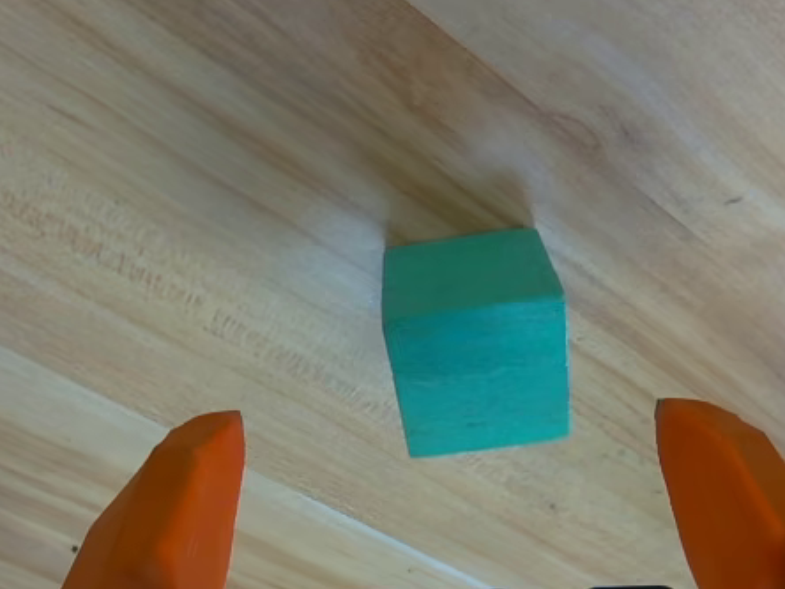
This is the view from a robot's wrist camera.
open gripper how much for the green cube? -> 40 mm
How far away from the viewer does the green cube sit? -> 155 mm
